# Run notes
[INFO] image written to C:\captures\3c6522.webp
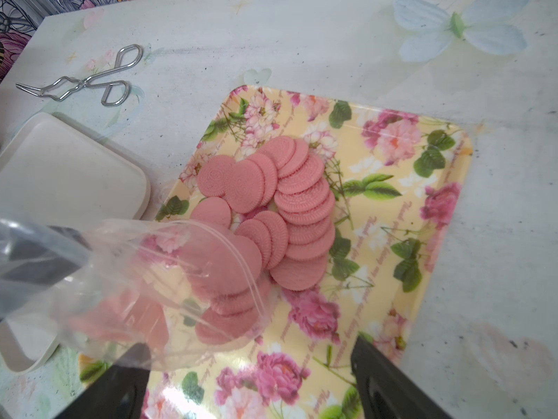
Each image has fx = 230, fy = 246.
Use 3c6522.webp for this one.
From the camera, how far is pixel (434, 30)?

244 millimetres.

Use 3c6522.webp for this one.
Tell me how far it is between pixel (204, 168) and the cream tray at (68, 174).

209 millimetres.

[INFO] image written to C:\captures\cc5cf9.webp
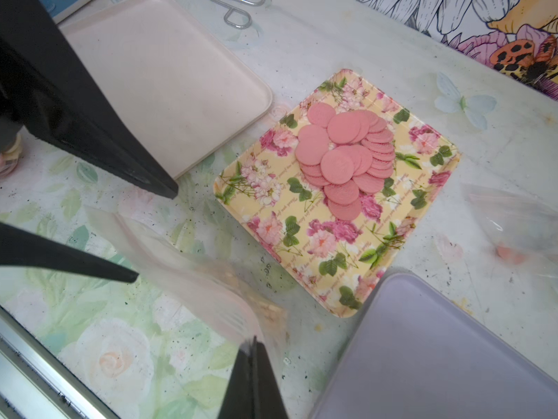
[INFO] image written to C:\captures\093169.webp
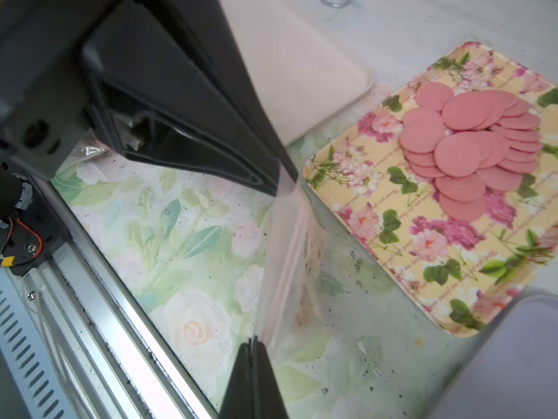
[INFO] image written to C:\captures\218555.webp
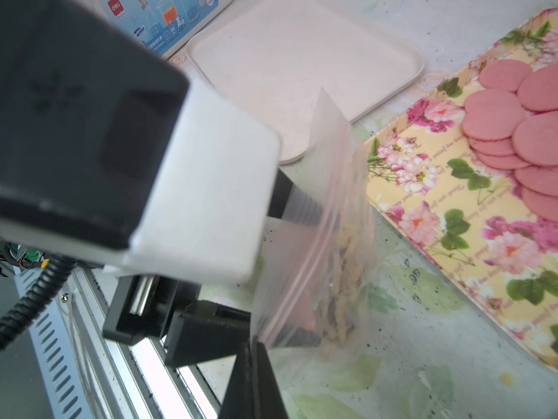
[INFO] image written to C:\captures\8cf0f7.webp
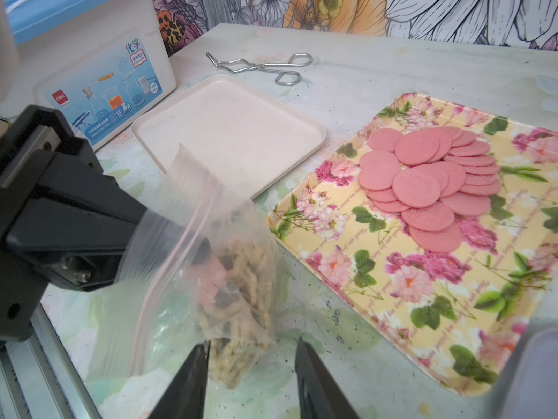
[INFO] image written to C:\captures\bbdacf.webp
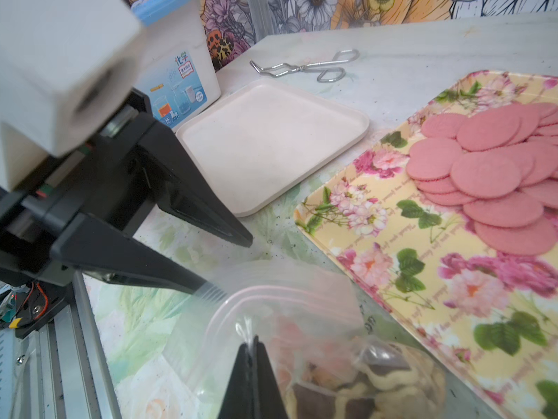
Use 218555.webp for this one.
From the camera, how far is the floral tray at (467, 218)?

226 millimetres.

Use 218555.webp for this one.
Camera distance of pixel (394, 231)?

231 millimetres.

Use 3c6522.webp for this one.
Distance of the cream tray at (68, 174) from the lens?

284 millimetres.

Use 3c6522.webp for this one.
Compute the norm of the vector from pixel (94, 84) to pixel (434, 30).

443 millimetres.

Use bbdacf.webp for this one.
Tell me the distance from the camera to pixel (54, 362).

214 millimetres.

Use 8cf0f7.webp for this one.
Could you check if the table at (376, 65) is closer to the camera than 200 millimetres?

No.

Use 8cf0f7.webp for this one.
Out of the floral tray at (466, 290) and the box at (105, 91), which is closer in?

The floral tray.

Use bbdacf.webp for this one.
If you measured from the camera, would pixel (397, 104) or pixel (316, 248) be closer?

Pixel (316, 248).

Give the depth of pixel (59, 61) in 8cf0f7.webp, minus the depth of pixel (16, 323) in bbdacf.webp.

68 millimetres.

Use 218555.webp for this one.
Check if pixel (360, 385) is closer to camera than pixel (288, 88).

Yes.

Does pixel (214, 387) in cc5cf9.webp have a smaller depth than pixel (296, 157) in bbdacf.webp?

Yes.

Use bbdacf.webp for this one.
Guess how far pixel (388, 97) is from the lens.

365 millimetres.

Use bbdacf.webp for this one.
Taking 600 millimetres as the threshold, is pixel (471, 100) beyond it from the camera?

No.

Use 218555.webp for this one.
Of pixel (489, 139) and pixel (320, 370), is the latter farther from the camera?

No.

